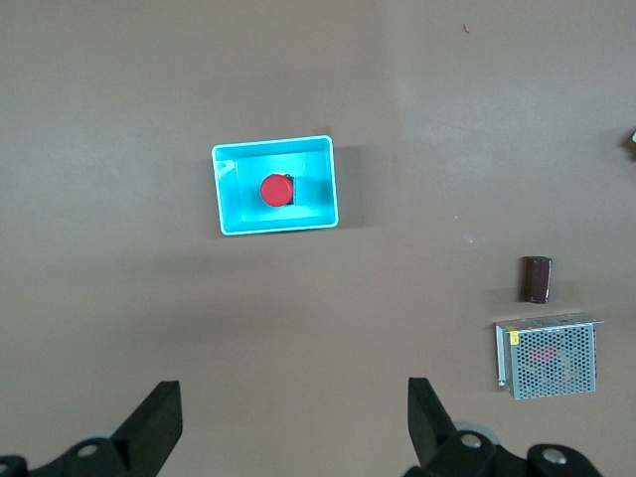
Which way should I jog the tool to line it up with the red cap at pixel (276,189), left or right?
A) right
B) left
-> B)
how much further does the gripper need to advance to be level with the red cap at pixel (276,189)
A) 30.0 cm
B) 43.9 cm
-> A)
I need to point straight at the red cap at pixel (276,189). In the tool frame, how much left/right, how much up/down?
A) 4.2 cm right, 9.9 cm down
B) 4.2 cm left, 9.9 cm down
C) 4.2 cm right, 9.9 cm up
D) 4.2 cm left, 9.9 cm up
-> D)
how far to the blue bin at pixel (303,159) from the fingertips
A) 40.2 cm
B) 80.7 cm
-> A)
